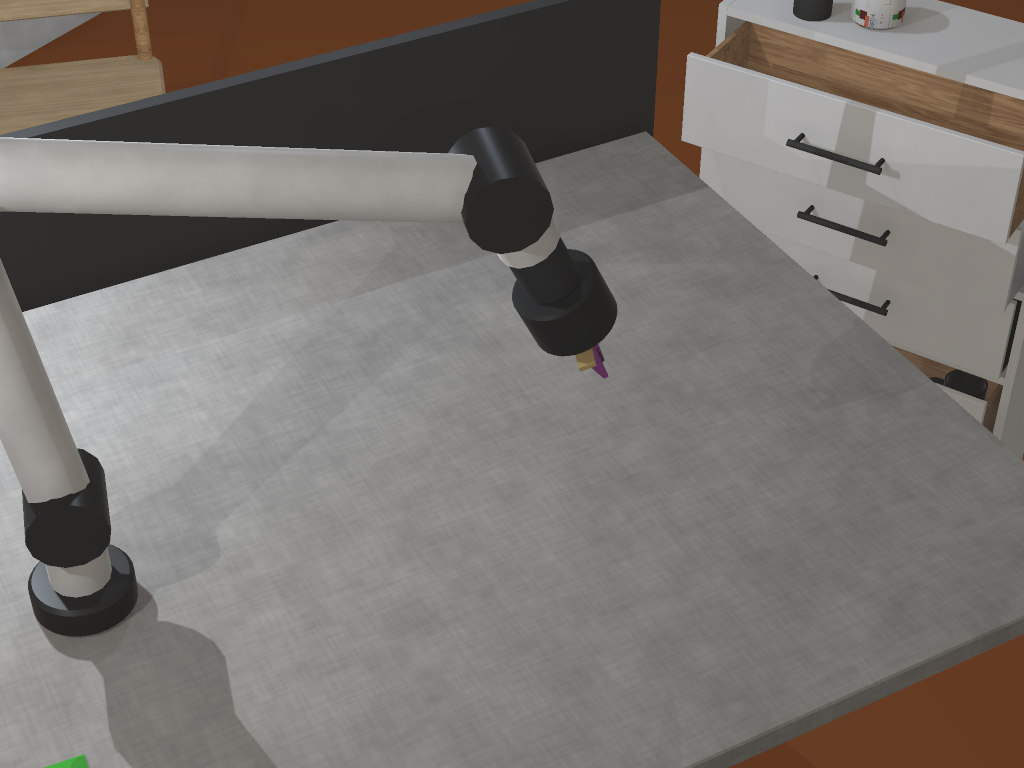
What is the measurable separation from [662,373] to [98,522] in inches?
26.47

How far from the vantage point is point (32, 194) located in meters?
1.384

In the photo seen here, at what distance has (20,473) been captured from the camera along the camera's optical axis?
5.138 ft

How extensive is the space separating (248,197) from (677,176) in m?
0.969

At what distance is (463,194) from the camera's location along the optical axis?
1.467 m

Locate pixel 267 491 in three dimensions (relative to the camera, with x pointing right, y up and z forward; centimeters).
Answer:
(-25.1, -11.0, 182.5)

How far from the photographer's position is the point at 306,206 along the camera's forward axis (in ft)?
4.730

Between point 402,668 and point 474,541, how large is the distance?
7.04 inches

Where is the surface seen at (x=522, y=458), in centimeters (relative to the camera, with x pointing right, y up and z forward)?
(1.1, -7.8, 186.4)

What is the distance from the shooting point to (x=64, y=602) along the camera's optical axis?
5.431 feet

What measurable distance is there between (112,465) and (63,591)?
226 mm

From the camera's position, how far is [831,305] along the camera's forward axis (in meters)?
2.072

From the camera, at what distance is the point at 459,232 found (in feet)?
7.185

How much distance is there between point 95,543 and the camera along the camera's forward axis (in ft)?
5.279

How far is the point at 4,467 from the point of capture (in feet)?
6.084

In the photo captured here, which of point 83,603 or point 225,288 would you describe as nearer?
point 83,603

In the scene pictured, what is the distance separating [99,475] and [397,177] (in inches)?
16.67

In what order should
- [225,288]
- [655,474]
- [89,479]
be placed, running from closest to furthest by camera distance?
[89,479] < [655,474] < [225,288]

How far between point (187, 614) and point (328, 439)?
278 millimetres

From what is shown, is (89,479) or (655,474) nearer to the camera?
(89,479)

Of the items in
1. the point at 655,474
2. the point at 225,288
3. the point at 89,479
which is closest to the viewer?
the point at 89,479

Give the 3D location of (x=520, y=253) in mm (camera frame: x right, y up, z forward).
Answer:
(7, 112, 1522)

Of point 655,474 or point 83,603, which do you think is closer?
point 83,603
